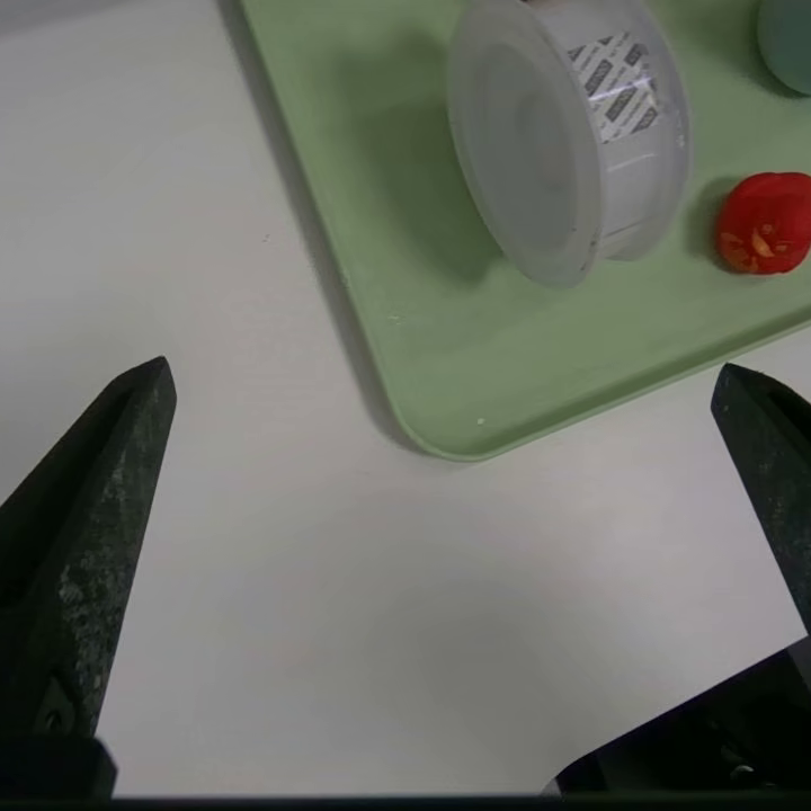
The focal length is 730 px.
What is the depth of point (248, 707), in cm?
29.1
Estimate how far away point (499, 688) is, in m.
0.314
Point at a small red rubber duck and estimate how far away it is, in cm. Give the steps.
Position in the image: (771, 217)
Opposite edges: (771, 172), (771, 274)
Size in pixels = 274 − 172 = 102 px
Real size ≈ 4.5 cm
Depth = focal length × real size / size in pixels = 730 × 4.5 / 102 = 32.2 cm
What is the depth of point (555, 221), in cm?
25.8
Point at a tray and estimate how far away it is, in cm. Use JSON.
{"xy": [509, 356], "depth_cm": 31.9}
